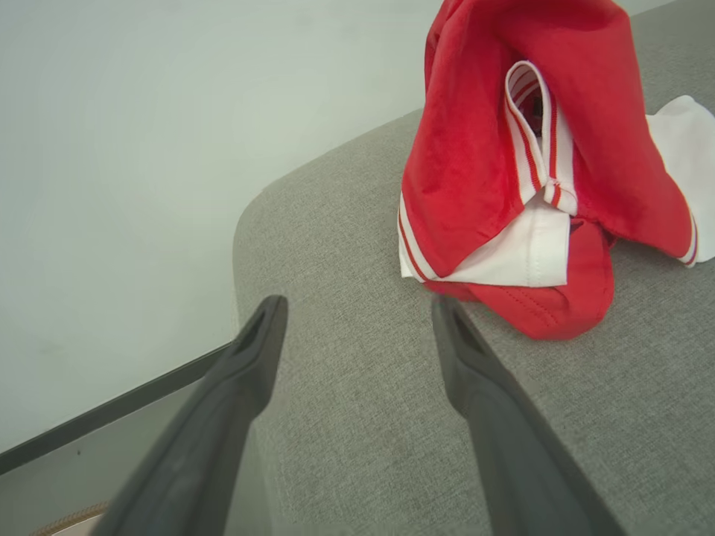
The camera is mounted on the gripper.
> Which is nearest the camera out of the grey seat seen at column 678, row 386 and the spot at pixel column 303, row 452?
grey seat seen at column 678, row 386
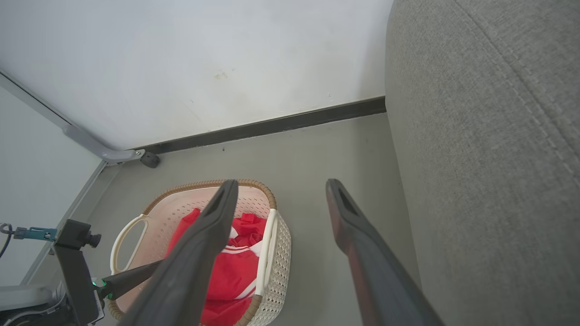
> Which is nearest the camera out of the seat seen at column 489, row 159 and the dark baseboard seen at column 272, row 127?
seat
